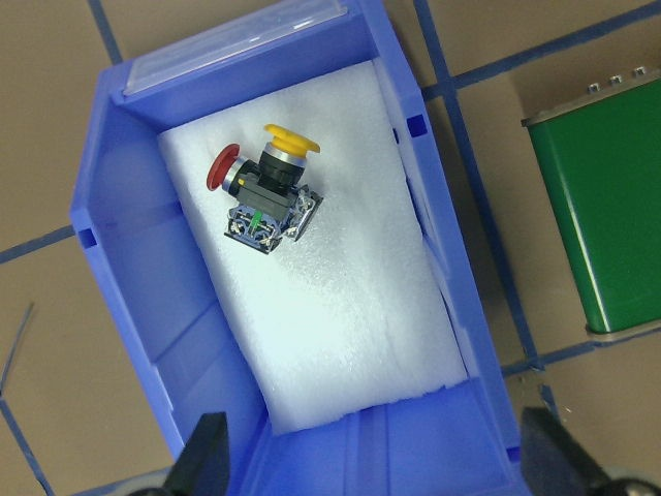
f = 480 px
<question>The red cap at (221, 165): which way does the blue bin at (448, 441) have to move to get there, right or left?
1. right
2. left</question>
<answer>2</answer>
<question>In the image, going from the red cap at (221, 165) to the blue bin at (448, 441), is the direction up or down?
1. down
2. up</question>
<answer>1</answer>
